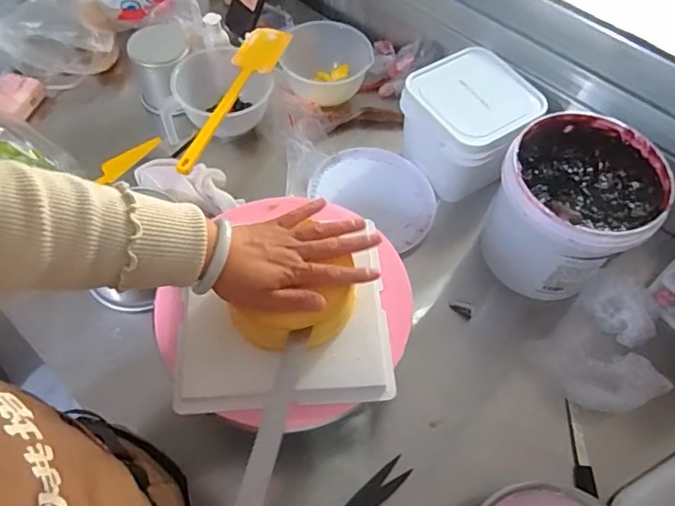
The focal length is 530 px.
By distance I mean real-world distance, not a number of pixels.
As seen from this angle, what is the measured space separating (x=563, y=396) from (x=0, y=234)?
0.653m

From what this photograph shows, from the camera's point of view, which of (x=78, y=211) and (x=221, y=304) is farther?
(x=221, y=304)

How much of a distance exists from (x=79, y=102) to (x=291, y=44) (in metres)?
0.393

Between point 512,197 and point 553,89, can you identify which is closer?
point 512,197

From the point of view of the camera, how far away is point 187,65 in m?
0.872

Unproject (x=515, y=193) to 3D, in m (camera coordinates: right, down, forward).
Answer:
(0.220, -0.073, 0.653)

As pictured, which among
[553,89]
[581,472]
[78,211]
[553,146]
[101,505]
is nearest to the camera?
[101,505]

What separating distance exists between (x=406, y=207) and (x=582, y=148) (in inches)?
10.30

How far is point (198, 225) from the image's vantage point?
48.0 centimetres

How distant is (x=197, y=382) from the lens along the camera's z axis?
0.547 m

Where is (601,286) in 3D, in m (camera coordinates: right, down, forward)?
(0.381, 0.048, 0.755)

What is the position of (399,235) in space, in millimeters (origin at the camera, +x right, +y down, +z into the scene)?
(94, -26, 802)

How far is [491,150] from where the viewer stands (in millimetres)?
741

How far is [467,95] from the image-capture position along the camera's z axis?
30.43 inches

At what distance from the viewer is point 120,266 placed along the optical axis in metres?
0.436

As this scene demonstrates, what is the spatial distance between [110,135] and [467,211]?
705mm

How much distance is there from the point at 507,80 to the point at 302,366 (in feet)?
1.748

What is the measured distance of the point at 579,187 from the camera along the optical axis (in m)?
0.677

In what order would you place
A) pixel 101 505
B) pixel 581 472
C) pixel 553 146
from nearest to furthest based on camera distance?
pixel 101 505 → pixel 581 472 → pixel 553 146

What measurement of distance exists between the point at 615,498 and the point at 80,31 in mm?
1034

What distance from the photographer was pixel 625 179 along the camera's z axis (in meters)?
0.673

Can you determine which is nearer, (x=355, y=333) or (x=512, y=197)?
(x=355, y=333)

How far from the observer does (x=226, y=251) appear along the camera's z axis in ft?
1.613
